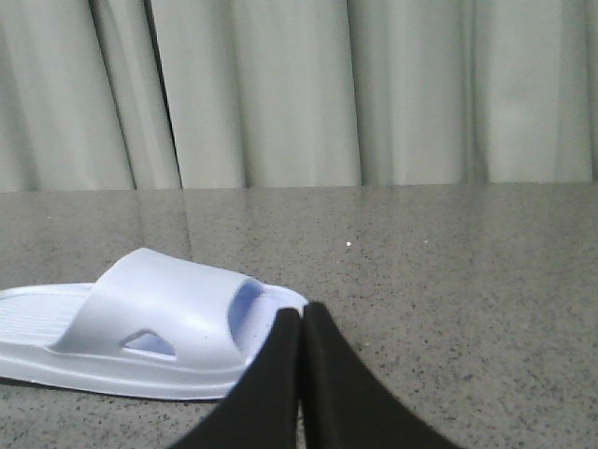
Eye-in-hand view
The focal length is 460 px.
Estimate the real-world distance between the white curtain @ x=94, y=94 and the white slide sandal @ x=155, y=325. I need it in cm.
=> About 51.1 cm.
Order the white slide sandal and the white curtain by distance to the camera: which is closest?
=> The white slide sandal, by the look of it.
